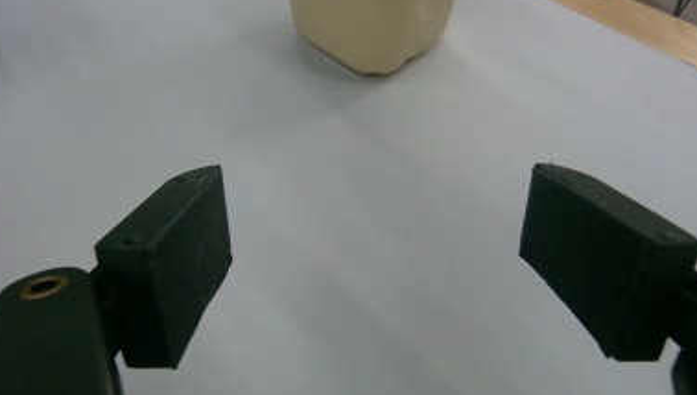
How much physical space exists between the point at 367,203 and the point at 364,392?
0.280 feet

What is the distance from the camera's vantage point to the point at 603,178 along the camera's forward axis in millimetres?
214

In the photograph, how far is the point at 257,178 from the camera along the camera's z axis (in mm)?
203

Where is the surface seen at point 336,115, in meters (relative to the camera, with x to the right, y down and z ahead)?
(-0.007, -0.047, 0.230)

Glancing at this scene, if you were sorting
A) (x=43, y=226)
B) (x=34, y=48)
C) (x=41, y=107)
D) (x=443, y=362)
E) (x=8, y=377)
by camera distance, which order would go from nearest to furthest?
(x=8, y=377), (x=443, y=362), (x=43, y=226), (x=41, y=107), (x=34, y=48)

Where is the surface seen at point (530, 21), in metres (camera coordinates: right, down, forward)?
(0.134, -0.130, 0.293)

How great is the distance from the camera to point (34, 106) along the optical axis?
8.81 inches

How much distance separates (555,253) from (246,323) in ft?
0.392

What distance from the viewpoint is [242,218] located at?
0.622 ft

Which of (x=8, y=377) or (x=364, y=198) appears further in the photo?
(x=364, y=198)

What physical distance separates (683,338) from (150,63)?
0.277 m

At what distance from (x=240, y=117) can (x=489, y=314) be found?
0.163 metres

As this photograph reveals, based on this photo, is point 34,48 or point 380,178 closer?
point 380,178

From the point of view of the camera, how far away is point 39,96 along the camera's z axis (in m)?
0.228

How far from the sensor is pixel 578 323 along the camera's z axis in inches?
6.71

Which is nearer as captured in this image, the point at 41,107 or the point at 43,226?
the point at 43,226

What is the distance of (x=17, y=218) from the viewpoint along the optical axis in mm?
184

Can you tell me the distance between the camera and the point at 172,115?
22.4 cm

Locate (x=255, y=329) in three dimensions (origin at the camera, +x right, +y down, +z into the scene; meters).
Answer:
(-0.038, 0.053, 0.161)

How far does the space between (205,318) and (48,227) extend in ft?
0.291

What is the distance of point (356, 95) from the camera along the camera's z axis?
240mm

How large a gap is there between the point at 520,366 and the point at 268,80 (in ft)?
0.659

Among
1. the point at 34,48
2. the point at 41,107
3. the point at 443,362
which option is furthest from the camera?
the point at 34,48
